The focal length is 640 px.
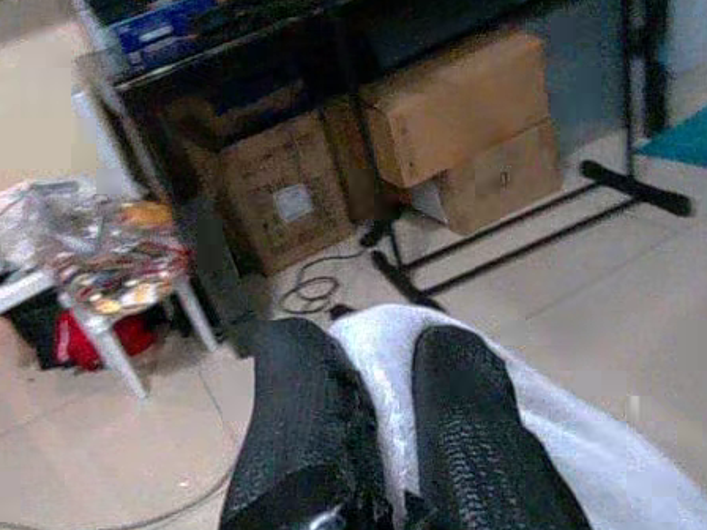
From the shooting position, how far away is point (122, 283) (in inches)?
52.69

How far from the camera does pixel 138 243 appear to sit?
4.349ft

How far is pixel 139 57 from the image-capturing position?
1.345 m

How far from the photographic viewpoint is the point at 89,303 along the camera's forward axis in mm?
1346

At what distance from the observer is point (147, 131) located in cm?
123.5

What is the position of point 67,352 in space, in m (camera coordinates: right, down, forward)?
(-0.708, 0.217, 1.559)

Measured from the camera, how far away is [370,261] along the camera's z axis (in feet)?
5.522

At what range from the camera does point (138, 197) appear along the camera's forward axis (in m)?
1.574

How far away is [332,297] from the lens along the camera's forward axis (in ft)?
5.226

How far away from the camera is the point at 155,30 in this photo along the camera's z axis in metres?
1.489

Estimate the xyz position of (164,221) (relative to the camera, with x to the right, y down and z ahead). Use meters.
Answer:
(-0.411, -0.094, 1.396)
